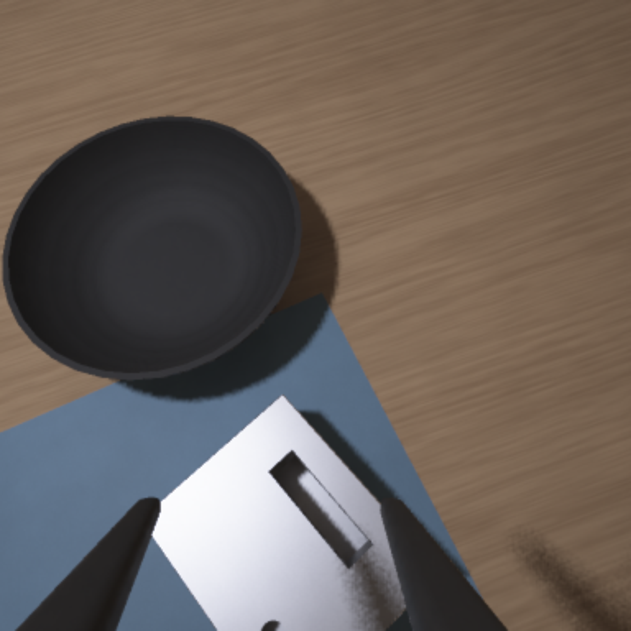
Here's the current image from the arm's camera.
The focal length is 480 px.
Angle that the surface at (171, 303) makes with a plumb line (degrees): 90°
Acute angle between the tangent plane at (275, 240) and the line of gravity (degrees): 42°
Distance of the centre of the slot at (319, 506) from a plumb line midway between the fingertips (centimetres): 0.9 centimetres
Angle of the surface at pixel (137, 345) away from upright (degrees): 55°
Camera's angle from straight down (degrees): 22°
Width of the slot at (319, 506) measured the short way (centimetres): 1.3 centimetres
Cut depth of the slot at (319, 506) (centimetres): 2.5 centimetres
